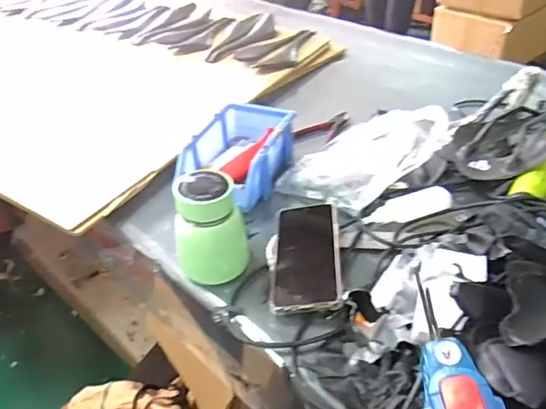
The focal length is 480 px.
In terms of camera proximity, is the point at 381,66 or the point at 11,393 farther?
the point at 11,393

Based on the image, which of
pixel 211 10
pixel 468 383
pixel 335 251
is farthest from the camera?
pixel 211 10

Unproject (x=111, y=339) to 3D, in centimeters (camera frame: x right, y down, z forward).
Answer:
(-45.4, 37.9, 133.3)

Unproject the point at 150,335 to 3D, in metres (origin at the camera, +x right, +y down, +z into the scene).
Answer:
(-0.341, 0.366, 1.325)

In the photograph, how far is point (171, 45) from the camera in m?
1.061

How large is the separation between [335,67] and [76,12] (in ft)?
2.524

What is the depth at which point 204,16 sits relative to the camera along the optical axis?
1.222 meters

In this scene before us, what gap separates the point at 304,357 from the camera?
482mm

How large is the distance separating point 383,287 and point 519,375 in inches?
6.68

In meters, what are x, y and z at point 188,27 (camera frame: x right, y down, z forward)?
(-0.206, -0.429, 1.164)

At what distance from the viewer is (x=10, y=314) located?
176.8cm

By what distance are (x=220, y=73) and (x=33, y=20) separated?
64.7 centimetres

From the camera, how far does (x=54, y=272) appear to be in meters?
1.567

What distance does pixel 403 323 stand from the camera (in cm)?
49.7

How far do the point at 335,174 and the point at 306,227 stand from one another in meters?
0.101

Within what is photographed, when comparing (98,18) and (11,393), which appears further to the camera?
(11,393)

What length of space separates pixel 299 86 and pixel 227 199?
559mm

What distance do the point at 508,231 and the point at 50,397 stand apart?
155.5cm

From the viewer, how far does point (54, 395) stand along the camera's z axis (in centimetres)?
155.6

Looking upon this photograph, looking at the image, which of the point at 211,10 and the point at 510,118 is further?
the point at 211,10

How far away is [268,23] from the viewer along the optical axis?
1.132 m

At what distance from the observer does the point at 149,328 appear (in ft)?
4.361

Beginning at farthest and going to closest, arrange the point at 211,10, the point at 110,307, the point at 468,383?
the point at 110,307 > the point at 211,10 > the point at 468,383
